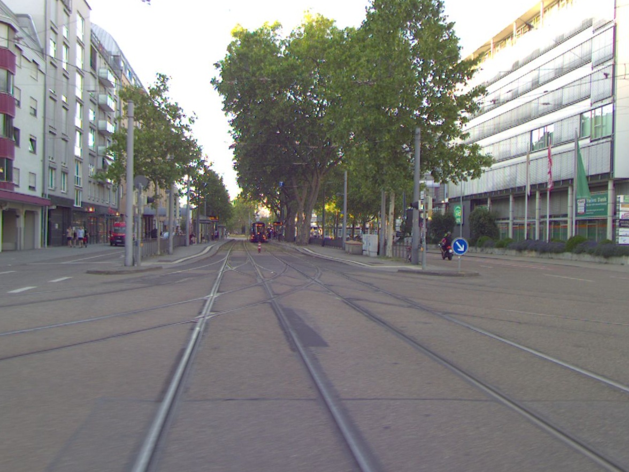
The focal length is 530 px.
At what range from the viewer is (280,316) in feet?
32.3

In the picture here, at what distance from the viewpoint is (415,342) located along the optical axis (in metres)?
7.87

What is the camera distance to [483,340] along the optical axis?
26.6ft

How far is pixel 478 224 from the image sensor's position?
54.6 meters

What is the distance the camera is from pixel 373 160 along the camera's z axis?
98.0ft

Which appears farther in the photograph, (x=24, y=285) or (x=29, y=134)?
(x=29, y=134)

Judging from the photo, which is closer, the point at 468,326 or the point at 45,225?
the point at 468,326

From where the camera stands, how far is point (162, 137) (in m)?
27.3

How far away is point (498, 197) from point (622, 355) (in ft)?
213

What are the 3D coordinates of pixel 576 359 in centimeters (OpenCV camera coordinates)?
(337, 153, 715)

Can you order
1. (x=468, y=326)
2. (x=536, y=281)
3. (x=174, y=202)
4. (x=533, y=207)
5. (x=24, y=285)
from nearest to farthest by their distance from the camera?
1. (x=468, y=326)
2. (x=24, y=285)
3. (x=536, y=281)
4. (x=174, y=202)
5. (x=533, y=207)

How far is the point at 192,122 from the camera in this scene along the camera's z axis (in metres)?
28.7

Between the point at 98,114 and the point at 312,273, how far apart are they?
48.6m

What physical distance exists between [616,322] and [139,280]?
39.1 ft

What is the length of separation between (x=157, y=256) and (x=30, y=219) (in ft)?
65.8

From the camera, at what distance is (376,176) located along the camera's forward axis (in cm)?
2826

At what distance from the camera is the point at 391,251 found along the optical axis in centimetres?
3253

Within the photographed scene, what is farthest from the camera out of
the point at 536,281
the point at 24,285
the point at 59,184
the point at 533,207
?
the point at 533,207

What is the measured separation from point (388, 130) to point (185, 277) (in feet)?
48.8

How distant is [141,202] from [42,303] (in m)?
12.5

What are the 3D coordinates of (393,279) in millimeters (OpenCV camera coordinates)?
(2672, 1427, 18475)

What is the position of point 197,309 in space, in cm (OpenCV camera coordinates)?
(-237, 141, 1041)

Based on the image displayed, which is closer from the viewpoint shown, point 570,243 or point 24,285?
point 24,285
